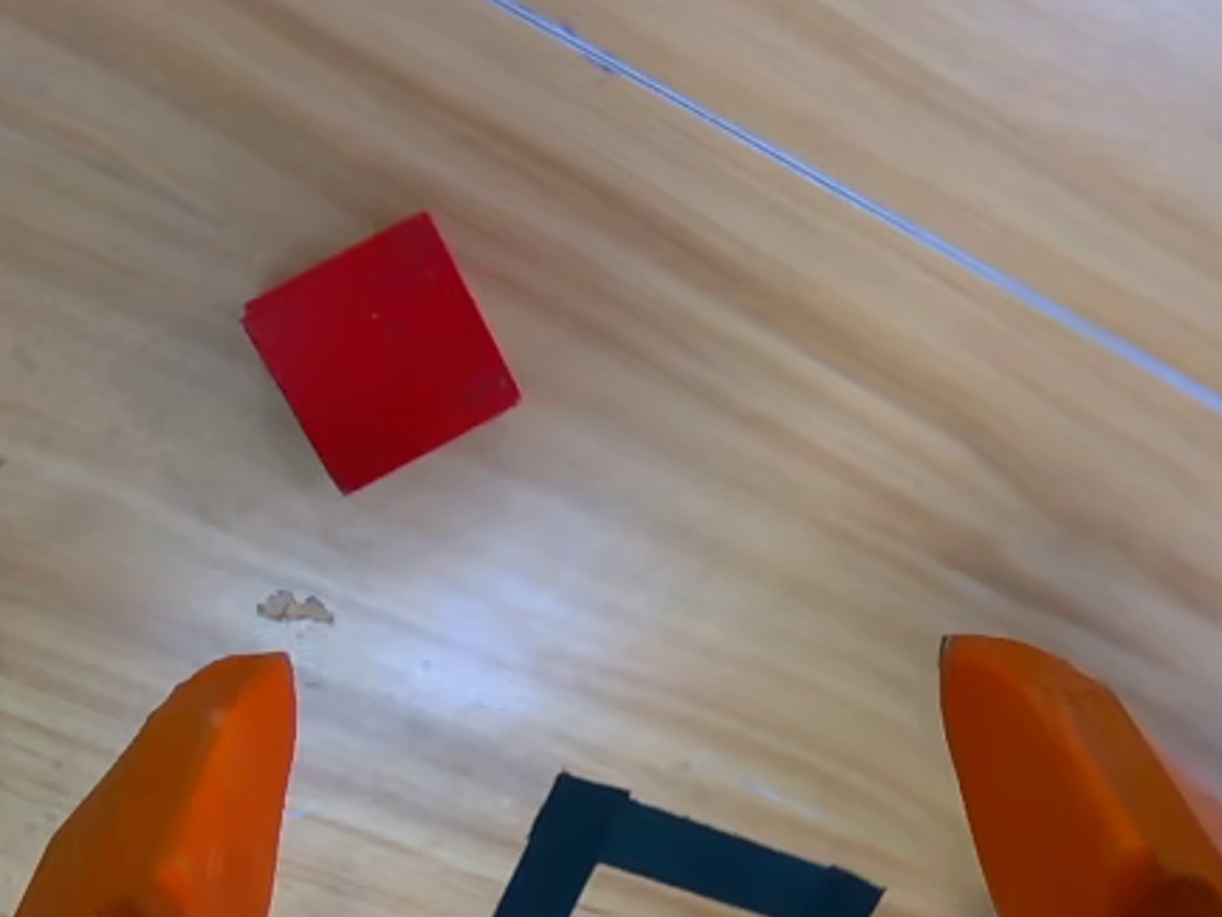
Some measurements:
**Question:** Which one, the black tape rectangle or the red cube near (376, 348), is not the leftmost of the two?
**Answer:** the black tape rectangle

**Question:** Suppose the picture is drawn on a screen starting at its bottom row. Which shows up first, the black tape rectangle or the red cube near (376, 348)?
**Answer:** the black tape rectangle

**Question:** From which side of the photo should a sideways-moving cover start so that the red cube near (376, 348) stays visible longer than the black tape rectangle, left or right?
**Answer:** right

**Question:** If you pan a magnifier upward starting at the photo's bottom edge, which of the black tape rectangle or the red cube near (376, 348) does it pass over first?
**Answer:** the black tape rectangle

